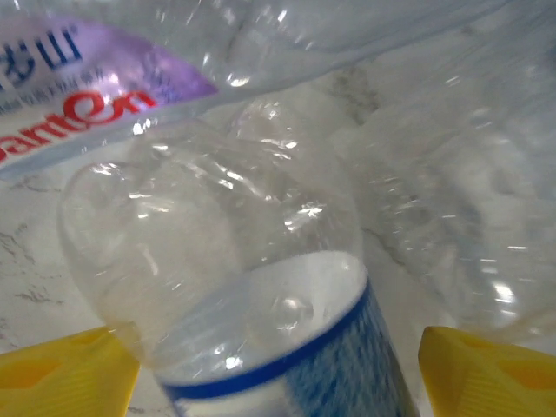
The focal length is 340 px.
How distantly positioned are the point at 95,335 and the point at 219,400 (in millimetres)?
36

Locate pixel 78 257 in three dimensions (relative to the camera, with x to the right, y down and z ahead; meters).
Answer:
(-0.070, 0.016, 0.118)

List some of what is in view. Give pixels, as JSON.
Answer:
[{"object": "clear blue-labelled bottle", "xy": [252, 295]}]

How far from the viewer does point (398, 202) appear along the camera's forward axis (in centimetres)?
11.4

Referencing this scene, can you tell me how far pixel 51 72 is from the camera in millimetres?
63

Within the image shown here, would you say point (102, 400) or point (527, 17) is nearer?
point (102, 400)

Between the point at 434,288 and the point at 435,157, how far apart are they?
0.045 meters

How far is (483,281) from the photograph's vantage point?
0.116 m

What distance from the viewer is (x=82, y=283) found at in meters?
0.120

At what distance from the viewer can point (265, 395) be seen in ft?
0.207

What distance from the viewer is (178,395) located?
7.2cm

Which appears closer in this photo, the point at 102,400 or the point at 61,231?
the point at 102,400

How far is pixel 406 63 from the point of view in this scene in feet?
0.358

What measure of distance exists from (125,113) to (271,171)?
51mm

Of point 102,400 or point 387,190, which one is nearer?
point 102,400

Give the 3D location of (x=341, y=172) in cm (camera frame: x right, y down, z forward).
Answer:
(2.1, -1.3, 11.4)

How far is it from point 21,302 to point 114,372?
6.7cm

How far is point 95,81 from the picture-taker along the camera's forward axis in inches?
2.58
